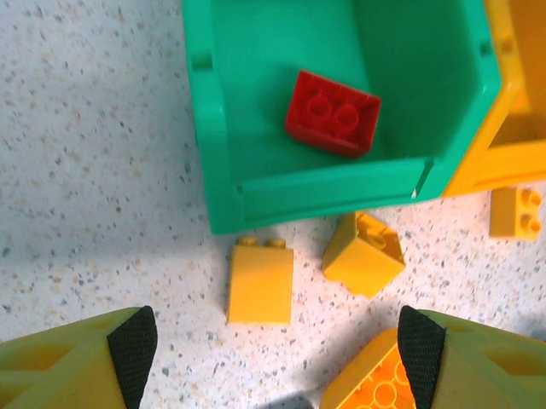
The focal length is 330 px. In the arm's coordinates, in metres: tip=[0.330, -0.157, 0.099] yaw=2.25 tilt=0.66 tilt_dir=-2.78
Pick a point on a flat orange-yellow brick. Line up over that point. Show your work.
Flat orange-yellow brick: pixel (260, 281)
Going straight down, the gripper lands at: (243, 294)
Offset right in the picture ≈ 0.009 m
Offset up in the picture ≈ 0.006 m
Picture right, in the arm's axes = (cos(yaw), sin(yaw)) = (cos(2.25), sin(2.25)) = (-0.628, 0.778)
Picture up, in the arm's axes = (-sin(yaw), cos(yaw)) = (-0.778, -0.628)
Move = offset right × picture right + offset up × picture up = 0.009 × (-0.628, 0.778) + 0.006 × (-0.778, -0.628) = (-0.010, 0.003) m
Target = tip + move = (0.330, -0.157) + (-0.010, 0.003) = (0.320, -0.154) m
Length of the move = √((-0.010)² + 0.003²) = 0.010 m
Lined up to begin with (within 0.02 m)? 0.010 < 0.02, so yes
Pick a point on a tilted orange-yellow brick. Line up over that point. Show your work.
Tilted orange-yellow brick: pixel (363, 254)
Going straight down, the gripper lands at: (243, 294)
Offset right in the picture ≈ 0.058 m
Offset up in the picture ≈ 0.020 m
Picture right, in the arm's axes = (cos(yaw), sin(yaw)) = (cos(2.25), sin(2.25)) = (-0.628, 0.778)
Picture up, in the arm's axes = (-sin(yaw), cos(yaw)) = (-0.778, -0.628)
Move = offset right × picture right + offset up × picture up = 0.058 × (-0.628, 0.778) + 0.020 × (-0.778, -0.628) = (-0.052, 0.033) m
Target = tip + move = (0.330, -0.157) + (-0.052, 0.033) = (0.278, -0.124) m
Length of the move = √((-0.052)² + 0.033²) = 0.062 m
Lined up to begin with (within 0.02 m)? 0.062 ≥ 0.02, so no
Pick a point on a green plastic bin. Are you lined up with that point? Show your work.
Green plastic bin: pixel (316, 192)
Going straight down, the gripper lands at: (243, 294)
Offset right in the picture ≈ 0.029 m
Offset up in the picture ≈ 0.047 m
Picture right, in the arm's axes = (cos(yaw), sin(yaw)) = (cos(2.25), sin(2.25)) = (-0.628, 0.778)
Picture up, in the arm's axes = (-sin(yaw), cos(yaw)) = (-0.778, -0.628)
Move = offset right × picture right + offset up × picture up = 0.029 × (-0.628, 0.778) + 0.047 × (-0.778, -0.628) = (-0.055, -0.007) m
Target = tip + move = (0.330, -0.157) + (-0.055, -0.007) = (0.275, -0.164) m
Length of the move = √((-0.055)² + (-0.007)²) = 0.055 m
Lined up (within 0.02 m)? 0.055 ≥ 0.02, so no
